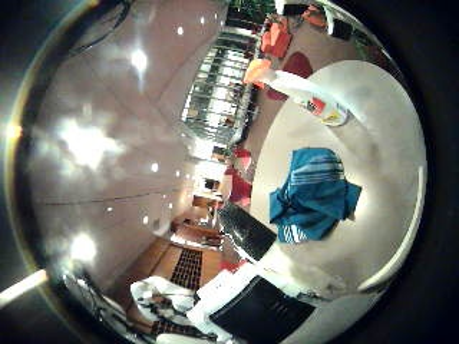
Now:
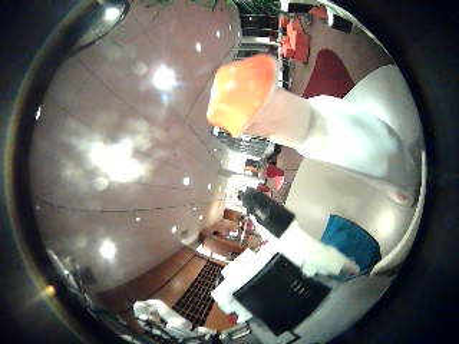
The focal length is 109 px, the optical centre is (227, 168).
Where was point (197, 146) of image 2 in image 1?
[165, 131]
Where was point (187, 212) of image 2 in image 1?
[156, 201]
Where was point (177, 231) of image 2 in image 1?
[148, 221]
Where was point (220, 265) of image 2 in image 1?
[196, 252]
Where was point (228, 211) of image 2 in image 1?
[197, 198]
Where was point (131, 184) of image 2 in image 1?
[100, 171]
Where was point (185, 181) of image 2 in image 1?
[154, 169]
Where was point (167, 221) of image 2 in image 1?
[137, 211]
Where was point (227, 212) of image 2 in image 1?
[196, 200]
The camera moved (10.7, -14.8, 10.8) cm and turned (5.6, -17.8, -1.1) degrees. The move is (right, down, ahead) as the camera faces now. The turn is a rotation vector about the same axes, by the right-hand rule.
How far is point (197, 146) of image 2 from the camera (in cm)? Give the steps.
Match in image 1: (165, 131)
Lens distortion: too large to triangulate
Depth ≈ 371.6 cm
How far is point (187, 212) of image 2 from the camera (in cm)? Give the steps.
Match in image 1: (156, 201)
Lens distortion: too large to triangulate
Depth ≈ 398.3 cm
